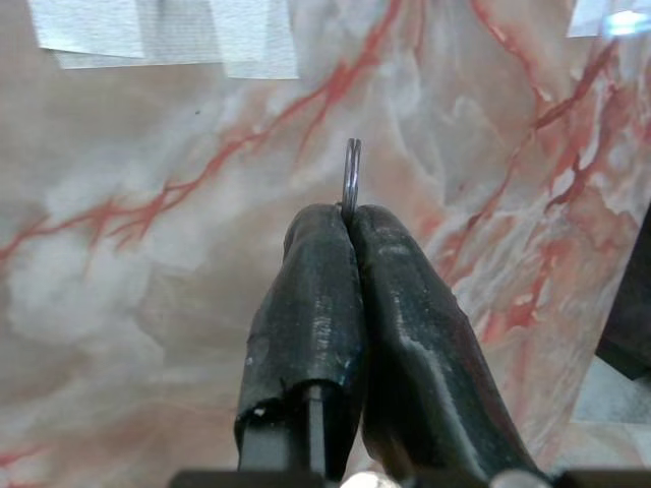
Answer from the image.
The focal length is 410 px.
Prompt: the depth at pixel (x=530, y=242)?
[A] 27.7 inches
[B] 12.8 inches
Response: B

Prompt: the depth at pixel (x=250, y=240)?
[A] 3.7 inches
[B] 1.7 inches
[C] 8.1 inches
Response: C

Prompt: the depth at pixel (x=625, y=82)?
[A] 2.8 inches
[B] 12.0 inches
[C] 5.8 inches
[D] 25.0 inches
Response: B

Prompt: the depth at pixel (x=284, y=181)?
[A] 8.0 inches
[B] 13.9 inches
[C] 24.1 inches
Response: A

